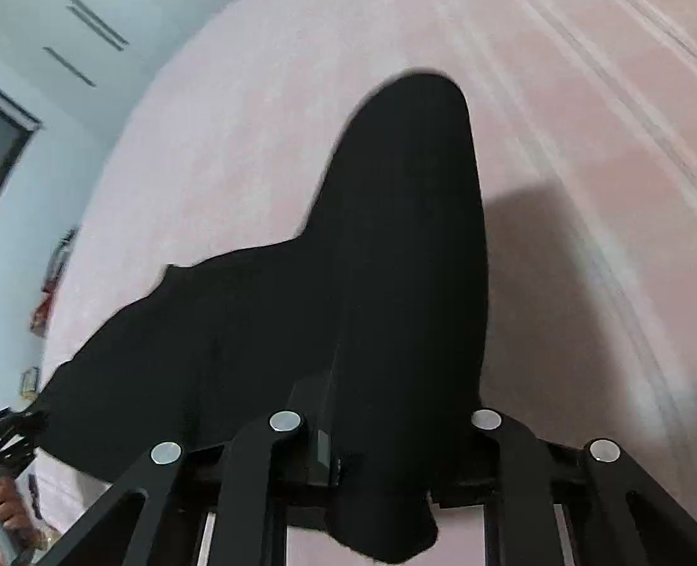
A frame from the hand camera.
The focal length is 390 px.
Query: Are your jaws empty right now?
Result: No, they are holding something.
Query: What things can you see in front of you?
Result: Black fabric item, pink striped cloth surface, grippers, part of a hand
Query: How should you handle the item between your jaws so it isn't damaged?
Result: Grip gently, avoid overstretching it
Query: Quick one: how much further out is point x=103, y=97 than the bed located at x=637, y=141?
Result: 190.5 cm
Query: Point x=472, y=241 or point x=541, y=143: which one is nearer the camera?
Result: point x=472, y=241
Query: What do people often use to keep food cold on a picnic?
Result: A cooler with ice packs
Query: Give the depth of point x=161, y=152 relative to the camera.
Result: 62.7 cm
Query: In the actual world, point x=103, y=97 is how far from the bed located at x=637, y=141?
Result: 288.8 cm
